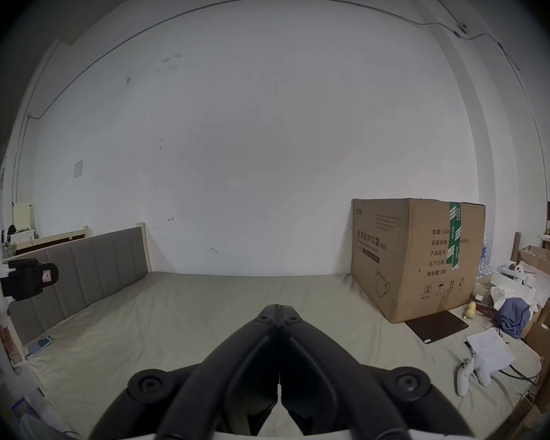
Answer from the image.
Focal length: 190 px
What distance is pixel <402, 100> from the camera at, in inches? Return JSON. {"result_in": 40.7}
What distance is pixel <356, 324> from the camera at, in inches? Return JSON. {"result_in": 24.0}
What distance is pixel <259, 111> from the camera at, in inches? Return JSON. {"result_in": 44.2}
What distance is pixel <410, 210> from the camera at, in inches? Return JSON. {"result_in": 21.1}
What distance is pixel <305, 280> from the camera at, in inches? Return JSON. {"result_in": 43.1}
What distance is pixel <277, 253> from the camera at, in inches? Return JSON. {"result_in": 47.4}
